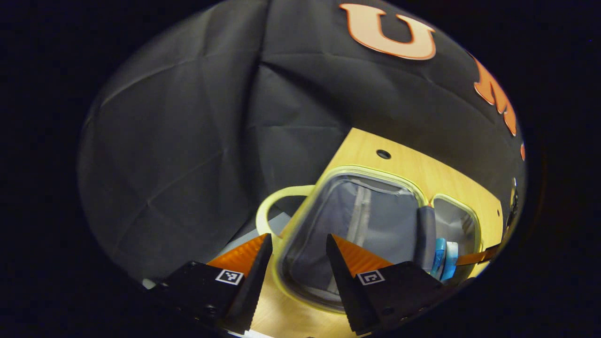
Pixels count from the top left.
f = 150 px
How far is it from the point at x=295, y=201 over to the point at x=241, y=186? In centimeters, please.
32.4
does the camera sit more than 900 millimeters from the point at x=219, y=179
nope
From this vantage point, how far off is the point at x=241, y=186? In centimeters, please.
68.2
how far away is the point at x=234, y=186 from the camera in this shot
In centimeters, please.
64.1
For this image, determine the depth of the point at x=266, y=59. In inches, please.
17.3
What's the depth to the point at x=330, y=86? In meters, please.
0.458
